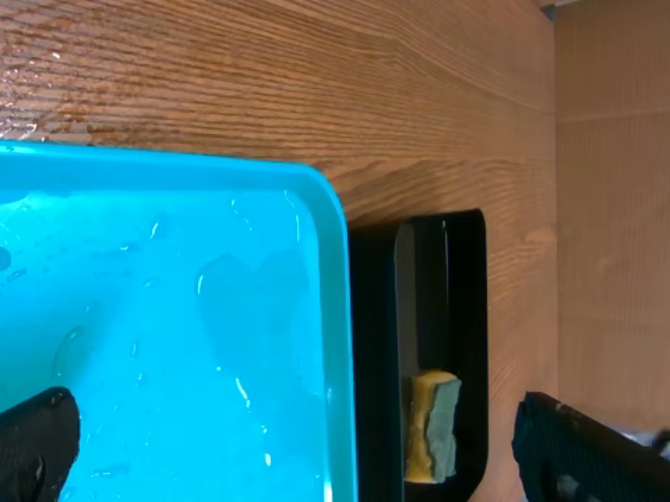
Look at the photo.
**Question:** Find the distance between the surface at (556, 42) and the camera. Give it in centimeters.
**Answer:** 85.9

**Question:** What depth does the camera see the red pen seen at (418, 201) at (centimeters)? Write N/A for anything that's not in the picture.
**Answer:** N/A

